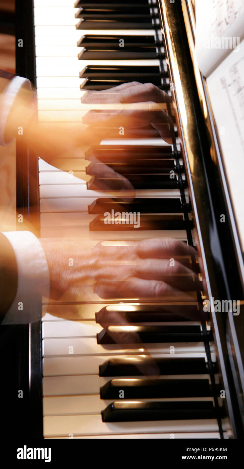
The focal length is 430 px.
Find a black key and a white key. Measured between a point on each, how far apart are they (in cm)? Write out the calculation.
Black key: pixel (158, 411), depth ≈ 33.6 cm
White key: pixel (149, 436), depth ≈ 33.5 cm
Gap across the image ≈ 2.0 cm
Depth gap = 33.6 − 33.5 = 0.1 cm
Total distance = √(gap across the image² + depth gap²) = √(2.0² + 0.1²) = 2.0 cm
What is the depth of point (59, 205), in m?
0.391
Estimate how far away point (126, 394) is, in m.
0.340
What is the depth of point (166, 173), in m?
0.394
